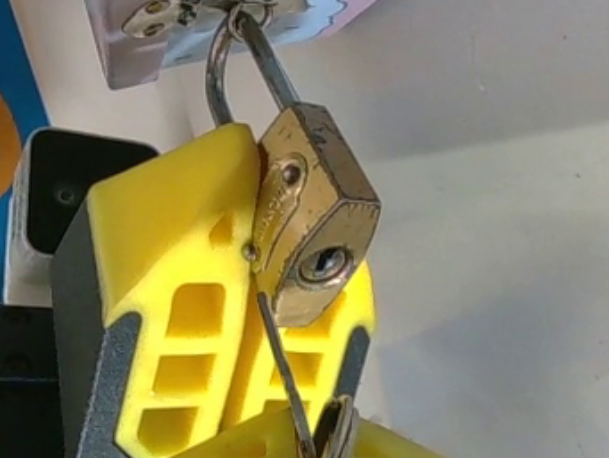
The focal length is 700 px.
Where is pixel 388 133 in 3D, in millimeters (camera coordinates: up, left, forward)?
(32, -28, 232)

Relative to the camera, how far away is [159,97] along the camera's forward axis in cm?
71.6

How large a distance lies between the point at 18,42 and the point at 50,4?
0.049 meters

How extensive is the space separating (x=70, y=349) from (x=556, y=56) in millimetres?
111

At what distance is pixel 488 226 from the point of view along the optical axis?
18.8 cm

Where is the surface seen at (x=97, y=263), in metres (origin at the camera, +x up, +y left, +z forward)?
(-0.006, 0.037, 0.127)

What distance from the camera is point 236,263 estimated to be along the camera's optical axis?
124 mm

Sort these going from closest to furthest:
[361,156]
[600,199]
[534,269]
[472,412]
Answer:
[600,199] → [534,269] → [472,412] → [361,156]

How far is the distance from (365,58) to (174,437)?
0.469ft

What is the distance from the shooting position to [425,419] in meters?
0.291

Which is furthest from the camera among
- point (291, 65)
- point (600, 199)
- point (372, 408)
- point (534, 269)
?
point (372, 408)

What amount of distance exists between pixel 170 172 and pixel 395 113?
0.356 ft

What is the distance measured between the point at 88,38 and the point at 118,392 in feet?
2.102

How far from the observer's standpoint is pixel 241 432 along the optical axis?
0.087 metres

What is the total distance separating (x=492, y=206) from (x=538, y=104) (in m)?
0.040

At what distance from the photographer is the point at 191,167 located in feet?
0.419

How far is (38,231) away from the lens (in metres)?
0.193

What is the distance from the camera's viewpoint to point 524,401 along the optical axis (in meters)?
0.203

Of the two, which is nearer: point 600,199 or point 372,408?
point 600,199

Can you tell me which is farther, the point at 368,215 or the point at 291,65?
the point at 291,65

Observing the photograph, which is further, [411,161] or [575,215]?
[411,161]

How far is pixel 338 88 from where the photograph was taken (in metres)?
0.263

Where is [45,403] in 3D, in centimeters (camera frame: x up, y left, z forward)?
(-4.0, 6.0, 16.3)
